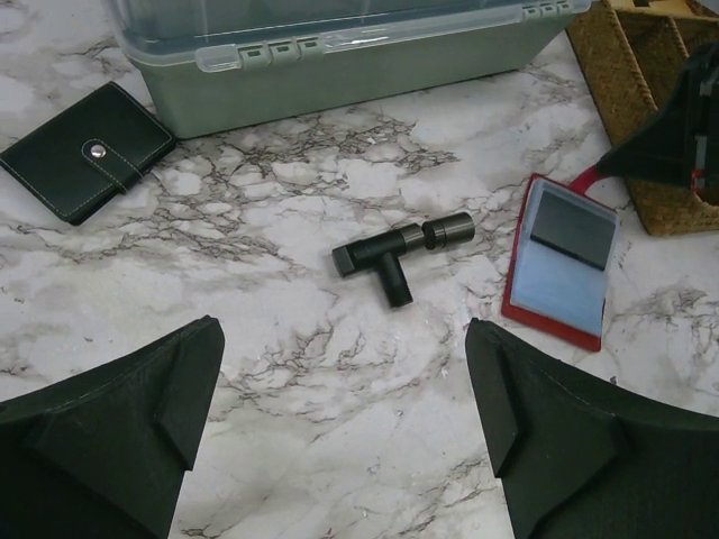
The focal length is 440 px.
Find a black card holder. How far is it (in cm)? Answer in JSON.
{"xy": [88, 156], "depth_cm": 32.1}
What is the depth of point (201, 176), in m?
0.366
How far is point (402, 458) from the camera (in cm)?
33.7
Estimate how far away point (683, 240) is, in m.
0.488
